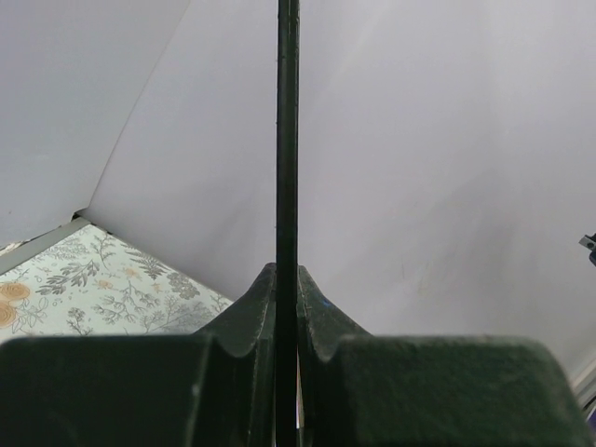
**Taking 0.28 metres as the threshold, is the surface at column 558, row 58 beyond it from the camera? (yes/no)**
Yes

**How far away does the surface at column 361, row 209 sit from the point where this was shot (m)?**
Around 0.646 metres

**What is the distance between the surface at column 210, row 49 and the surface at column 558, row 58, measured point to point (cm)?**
Around 55.4 centimetres

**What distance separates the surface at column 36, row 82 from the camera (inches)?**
Around 14.3 inches

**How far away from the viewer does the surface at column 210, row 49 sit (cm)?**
Around 56.9 centimetres

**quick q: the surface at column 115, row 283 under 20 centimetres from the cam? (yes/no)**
No

